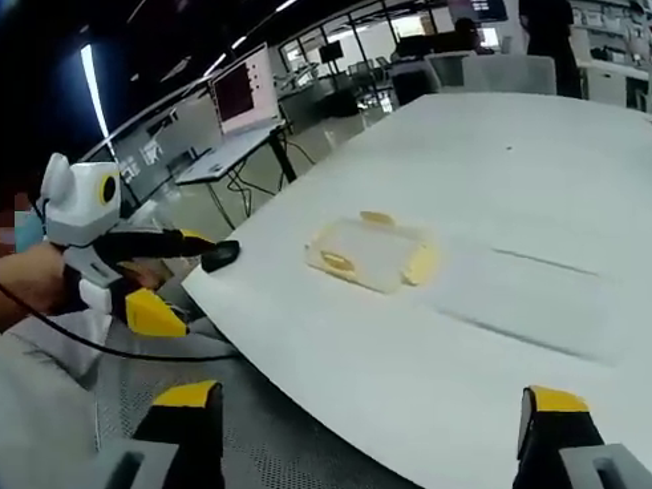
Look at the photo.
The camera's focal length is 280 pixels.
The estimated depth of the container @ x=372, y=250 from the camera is 38.5 cm.
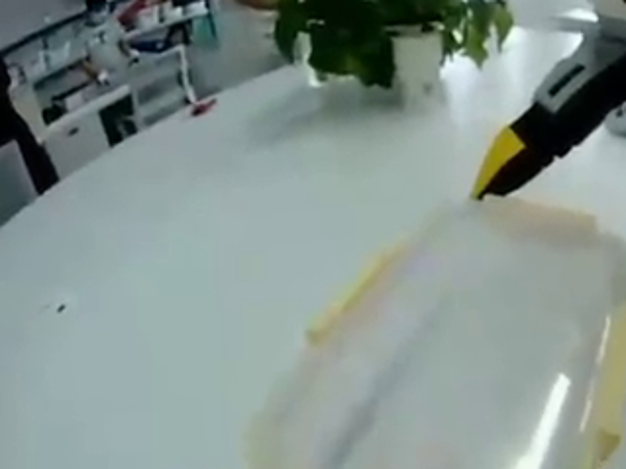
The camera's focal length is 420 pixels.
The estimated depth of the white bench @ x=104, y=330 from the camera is 32.4 cm.
